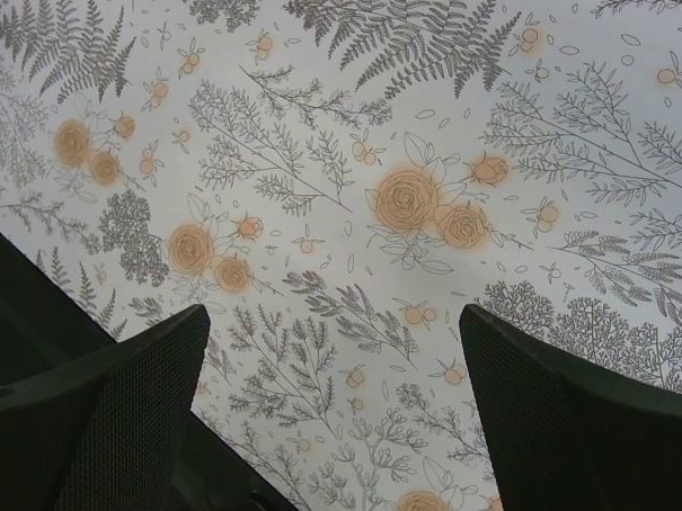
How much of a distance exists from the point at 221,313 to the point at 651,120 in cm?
31.0

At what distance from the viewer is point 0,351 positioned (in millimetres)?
413

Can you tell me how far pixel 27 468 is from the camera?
2.48 inches

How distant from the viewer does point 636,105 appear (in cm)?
25.5

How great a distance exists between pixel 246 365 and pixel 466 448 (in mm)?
168

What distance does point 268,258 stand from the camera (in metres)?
0.327

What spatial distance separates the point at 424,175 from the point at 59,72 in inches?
12.76

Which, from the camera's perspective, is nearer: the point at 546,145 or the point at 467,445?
the point at 546,145

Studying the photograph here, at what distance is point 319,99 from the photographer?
0.309m

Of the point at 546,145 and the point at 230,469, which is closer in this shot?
the point at 546,145

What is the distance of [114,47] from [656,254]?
41.7cm

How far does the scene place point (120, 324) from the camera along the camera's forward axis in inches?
14.58

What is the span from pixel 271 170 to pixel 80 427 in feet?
0.864

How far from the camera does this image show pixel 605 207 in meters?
0.262

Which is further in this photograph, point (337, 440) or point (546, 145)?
point (337, 440)

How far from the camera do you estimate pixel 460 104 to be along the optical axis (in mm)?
282

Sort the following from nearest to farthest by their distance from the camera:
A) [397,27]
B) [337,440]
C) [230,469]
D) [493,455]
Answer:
[493,455]
[397,27]
[337,440]
[230,469]

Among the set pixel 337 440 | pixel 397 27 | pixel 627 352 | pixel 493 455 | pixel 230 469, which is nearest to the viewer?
pixel 493 455

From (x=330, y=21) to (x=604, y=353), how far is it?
27.9 cm

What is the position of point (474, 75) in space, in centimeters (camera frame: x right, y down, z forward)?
(8.4, -11.3, 27.9)

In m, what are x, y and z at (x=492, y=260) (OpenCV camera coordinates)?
(0.096, 0.003, 0.283)

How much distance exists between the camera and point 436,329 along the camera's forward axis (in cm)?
29.5

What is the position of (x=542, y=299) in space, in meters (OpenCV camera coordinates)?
(0.126, 0.028, 0.275)
